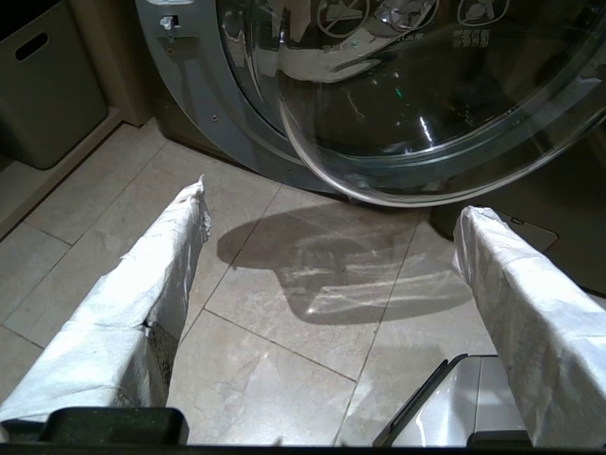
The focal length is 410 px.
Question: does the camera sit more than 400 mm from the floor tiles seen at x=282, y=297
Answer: yes

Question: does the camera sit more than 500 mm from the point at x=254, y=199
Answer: yes

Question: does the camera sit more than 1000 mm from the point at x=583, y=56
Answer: no

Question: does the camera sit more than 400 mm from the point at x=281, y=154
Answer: yes

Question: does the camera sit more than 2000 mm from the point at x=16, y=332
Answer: no

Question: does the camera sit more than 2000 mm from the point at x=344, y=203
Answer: no

